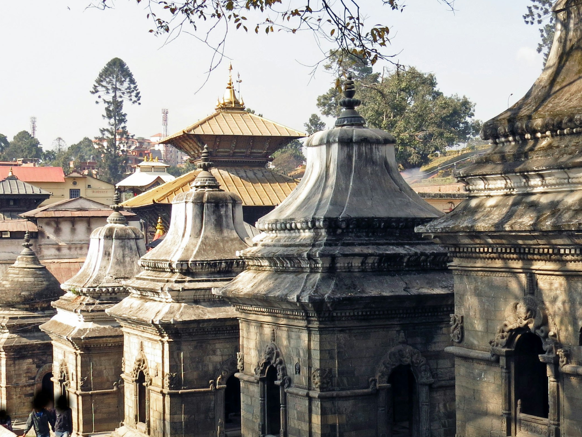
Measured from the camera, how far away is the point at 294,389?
14848 millimetres

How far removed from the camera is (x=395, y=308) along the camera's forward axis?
1474cm

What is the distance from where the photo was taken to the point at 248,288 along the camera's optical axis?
15.8 metres

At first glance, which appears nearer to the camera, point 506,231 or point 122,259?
point 506,231

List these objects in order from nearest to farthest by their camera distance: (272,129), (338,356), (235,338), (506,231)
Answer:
(506,231), (338,356), (235,338), (272,129)

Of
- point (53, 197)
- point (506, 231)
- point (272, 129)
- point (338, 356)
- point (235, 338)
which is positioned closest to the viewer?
point (506, 231)

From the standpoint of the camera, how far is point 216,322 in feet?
60.4

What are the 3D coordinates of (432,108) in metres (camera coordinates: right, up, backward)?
(8.06, 6.22, -53.93)

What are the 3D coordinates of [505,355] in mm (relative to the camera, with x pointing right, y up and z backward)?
(2540, -1629, -11159)

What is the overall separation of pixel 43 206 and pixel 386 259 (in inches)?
1601

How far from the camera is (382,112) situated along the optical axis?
49.8 metres

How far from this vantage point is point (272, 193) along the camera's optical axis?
1386 inches

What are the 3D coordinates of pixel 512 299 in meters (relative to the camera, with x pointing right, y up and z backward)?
(2.59, -0.95, -11.03)

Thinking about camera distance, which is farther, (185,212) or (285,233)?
(185,212)

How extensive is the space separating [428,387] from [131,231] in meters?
11.7

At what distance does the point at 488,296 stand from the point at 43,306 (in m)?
18.2

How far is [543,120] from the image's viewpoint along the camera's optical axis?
10.9 meters

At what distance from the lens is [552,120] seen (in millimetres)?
10729

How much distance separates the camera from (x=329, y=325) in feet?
47.4

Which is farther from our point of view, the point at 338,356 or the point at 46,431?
the point at 46,431

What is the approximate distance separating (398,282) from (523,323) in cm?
424

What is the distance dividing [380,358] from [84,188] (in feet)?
183

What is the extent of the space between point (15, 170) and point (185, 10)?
59686mm
